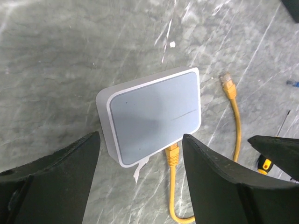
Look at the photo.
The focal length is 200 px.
Prompt: Say the depth of the surface at (220, 165).
Options: 5 cm | 14 cm | 9 cm
Response: 9 cm

Prompt: What is the depth value of the grey box located at (154, 117)?
Options: 9 cm | 18 cm
Response: 18 cm

Prompt: What's the range from the camera to the surface at (14, 93)?
Options: 38 cm | 22 cm | 63 cm | 13 cm
Response: 13 cm

Prompt: Depth reading at the surface at (10, 177)?
Options: 7 cm | 20 cm | 10 cm | 14 cm
Response: 7 cm

Prompt: Measured from the camera, is the surface at (64, 41) farther than the surface at (126, 204)?
Options: Yes | No
Response: No

Prompt: In this image, is the surface at (170, 162) over 10 cm away from the camera?
Options: No | Yes
Response: Yes

Prompt: Depth estimate for the surface at (150, 122), please.
Options: 18 cm | 9 cm
Response: 18 cm

